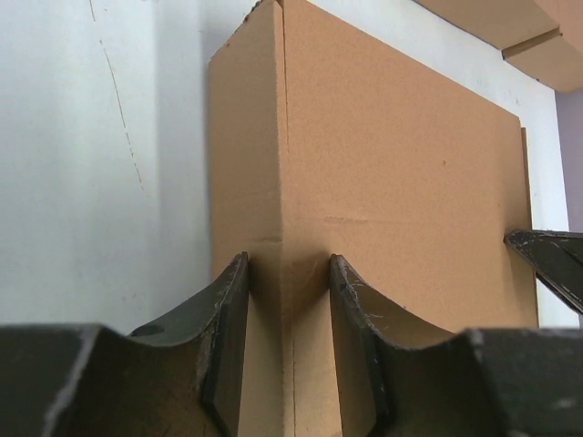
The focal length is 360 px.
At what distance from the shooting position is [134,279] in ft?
0.510

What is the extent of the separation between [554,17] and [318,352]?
1.466ft

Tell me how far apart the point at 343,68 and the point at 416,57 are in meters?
0.191

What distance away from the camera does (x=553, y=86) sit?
0.549 metres

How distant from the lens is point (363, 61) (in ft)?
0.554

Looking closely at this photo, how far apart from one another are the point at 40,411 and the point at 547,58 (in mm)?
585

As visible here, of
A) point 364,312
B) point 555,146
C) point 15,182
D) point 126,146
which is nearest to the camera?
point 364,312

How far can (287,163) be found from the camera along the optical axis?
0.443 feet

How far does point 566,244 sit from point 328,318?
208mm

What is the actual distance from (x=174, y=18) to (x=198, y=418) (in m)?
0.180

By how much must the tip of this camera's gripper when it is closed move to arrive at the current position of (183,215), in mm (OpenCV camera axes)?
(-52, -21, 22)

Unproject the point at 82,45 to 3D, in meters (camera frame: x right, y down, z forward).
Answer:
(-0.090, -0.075, 0.149)

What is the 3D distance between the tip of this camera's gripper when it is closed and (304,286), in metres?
0.017

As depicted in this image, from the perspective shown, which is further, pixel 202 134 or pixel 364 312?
pixel 202 134

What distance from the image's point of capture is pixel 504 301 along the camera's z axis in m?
0.249

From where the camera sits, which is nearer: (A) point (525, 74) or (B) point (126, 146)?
(B) point (126, 146)

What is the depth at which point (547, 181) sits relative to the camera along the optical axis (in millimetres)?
517

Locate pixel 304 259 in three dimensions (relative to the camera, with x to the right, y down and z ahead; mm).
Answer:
(4, 14, 136)

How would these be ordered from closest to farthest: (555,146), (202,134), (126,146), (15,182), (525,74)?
(15,182) < (126,146) < (202,134) < (525,74) < (555,146)

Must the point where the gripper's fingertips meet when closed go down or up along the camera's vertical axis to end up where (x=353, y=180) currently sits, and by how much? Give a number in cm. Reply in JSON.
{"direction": "up", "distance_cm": 3.6}

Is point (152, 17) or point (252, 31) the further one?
point (152, 17)

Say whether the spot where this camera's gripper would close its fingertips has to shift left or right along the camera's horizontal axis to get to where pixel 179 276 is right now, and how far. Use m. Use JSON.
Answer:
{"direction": "left", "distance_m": 0.052}

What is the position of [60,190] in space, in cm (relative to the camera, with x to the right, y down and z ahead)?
(-9.3, -1.2, 14.0)

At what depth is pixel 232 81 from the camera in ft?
0.523

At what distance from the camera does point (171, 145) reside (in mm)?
170

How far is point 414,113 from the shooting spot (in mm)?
193
